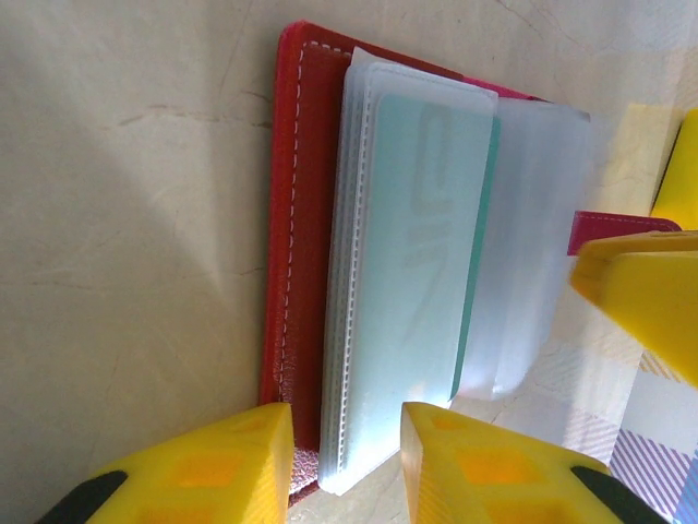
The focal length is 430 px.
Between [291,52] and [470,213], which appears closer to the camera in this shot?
[291,52]

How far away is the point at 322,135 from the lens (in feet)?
0.259

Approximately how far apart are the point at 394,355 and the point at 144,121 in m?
0.071

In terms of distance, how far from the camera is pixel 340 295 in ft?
0.282

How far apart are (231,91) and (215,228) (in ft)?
0.076

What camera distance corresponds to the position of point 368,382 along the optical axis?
96mm

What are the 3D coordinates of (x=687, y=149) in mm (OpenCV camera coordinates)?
(277, -92, 341)

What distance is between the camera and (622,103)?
0.227 meters

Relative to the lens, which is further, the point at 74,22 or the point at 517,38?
the point at 517,38

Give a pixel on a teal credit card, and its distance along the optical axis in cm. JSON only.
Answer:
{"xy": [430, 239], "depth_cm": 10.1}

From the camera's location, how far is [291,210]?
8.0 cm

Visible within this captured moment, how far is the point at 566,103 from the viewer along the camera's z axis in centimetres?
17.3

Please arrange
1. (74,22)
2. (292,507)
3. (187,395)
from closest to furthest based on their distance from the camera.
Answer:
(74,22), (187,395), (292,507)

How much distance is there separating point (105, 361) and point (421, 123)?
0.072m

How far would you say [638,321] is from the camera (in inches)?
3.80

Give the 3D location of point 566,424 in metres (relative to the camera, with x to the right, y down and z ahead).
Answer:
(0.165, 0.118, 0.312)

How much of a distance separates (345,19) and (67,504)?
0.302 ft

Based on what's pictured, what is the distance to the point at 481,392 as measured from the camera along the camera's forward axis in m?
0.148
